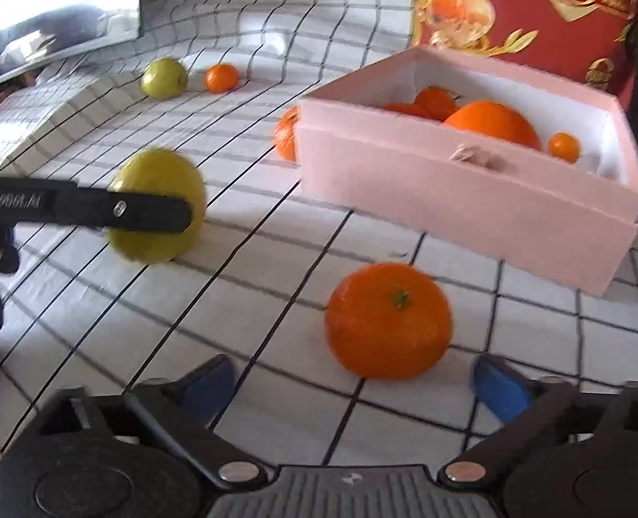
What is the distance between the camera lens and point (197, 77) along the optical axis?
18.60 inches

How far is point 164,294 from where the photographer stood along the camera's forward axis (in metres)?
0.200

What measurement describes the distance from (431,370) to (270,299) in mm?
86

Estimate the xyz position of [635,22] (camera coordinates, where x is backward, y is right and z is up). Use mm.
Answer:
(-201, 272, 216)

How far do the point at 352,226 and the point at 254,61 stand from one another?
0.342m

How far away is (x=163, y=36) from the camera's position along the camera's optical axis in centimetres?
52.7

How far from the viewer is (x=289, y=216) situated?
0.242 metres

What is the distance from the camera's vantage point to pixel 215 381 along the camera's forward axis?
11.2 centimetres

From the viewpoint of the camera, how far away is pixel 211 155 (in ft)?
1.041

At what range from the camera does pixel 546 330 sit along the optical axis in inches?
6.37

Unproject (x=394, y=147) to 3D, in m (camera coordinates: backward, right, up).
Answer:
(-0.195, 0.039, 0.059)

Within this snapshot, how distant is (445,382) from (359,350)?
0.044 metres

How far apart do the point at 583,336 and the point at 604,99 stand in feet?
0.759

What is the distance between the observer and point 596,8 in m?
0.214

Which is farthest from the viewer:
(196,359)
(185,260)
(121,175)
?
(185,260)

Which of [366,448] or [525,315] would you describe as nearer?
[366,448]

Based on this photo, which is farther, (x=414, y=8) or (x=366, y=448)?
(x=414, y=8)

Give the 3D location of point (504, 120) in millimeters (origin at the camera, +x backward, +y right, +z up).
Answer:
(-190, 104, 80)

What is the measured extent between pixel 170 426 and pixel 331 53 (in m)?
0.467

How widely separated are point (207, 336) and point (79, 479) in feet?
0.429

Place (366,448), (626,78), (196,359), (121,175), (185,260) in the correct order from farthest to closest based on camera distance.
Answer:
(626,78) > (185,260) > (121,175) > (196,359) > (366,448)

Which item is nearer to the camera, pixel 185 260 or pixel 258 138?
pixel 185 260

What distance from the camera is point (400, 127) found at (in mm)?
187
